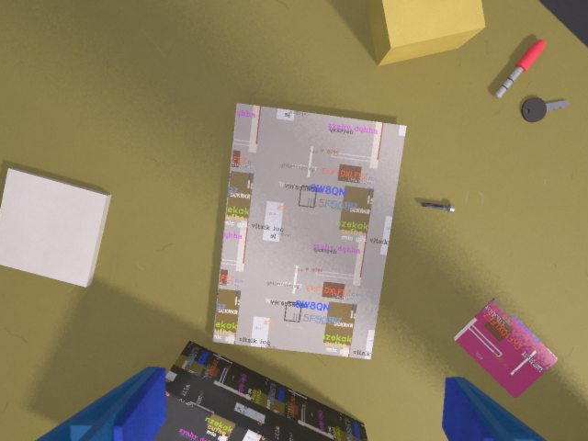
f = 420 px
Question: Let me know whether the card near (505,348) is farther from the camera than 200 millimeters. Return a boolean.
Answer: true

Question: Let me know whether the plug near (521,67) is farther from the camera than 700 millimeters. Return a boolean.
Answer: false

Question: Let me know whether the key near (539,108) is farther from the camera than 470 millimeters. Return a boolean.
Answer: false

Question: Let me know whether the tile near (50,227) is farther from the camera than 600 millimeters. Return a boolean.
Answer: false

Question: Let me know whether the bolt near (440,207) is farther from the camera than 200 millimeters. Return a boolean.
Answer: true

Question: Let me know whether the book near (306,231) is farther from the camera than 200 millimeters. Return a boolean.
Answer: true

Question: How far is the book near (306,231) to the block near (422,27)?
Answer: 177 millimeters

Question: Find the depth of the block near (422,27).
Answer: 287 millimeters

